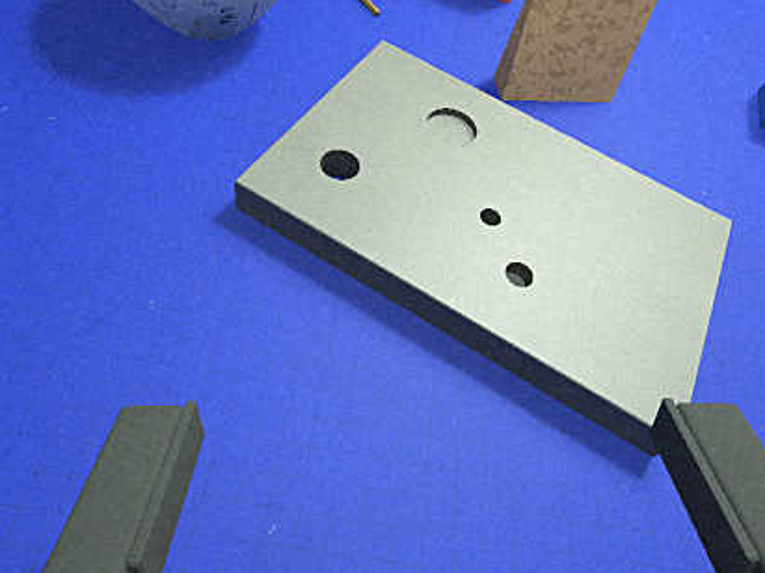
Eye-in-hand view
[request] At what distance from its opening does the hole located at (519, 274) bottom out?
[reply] approximately 0.8 centimeters
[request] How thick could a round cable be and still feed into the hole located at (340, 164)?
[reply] approximately 1.5 centimeters
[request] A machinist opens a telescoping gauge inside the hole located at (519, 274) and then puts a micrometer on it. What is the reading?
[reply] approximately 1.1 centimeters
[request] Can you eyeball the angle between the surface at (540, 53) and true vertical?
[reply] approximately 12°
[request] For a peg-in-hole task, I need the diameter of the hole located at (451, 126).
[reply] approximately 2.2 centimeters
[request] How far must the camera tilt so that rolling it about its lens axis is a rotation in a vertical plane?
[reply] approximately 59°
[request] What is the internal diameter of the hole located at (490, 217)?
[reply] approximately 0.8 centimeters
